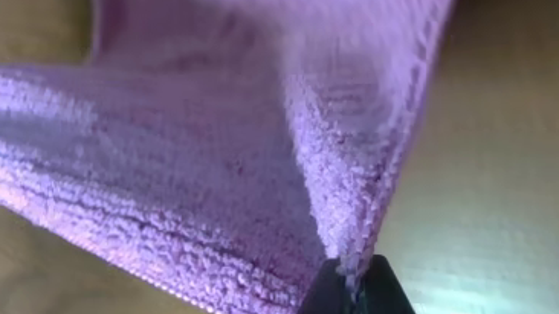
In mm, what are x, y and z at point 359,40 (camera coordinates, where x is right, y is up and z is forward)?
(35, 51, 212)

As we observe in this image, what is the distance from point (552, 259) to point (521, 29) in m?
0.088

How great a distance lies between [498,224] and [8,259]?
0.427 meters

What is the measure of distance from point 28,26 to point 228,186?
0.312 m

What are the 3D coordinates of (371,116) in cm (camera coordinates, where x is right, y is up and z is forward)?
(3.8, 1.7, 20.0)

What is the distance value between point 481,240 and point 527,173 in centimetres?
3.3

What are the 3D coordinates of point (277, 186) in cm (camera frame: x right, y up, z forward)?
(0.0, -1.3, 21.9)

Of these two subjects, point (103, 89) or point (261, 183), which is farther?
point (103, 89)

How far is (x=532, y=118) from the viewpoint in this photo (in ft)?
0.579

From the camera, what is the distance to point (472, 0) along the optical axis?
18.8 cm

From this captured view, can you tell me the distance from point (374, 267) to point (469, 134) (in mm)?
125

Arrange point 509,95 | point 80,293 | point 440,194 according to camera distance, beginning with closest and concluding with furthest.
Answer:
point 509,95
point 440,194
point 80,293

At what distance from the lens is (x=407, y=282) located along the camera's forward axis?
216 mm

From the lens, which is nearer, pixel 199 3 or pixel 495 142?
pixel 495 142

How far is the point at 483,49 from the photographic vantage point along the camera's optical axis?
18.7 centimetres

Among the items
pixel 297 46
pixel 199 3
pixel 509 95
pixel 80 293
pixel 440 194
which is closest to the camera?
pixel 509 95

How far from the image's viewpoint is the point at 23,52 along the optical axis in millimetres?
445

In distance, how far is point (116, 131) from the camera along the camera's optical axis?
239mm

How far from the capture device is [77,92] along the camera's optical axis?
248 millimetres

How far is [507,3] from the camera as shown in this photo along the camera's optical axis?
0.179m

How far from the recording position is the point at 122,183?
0.231 meters
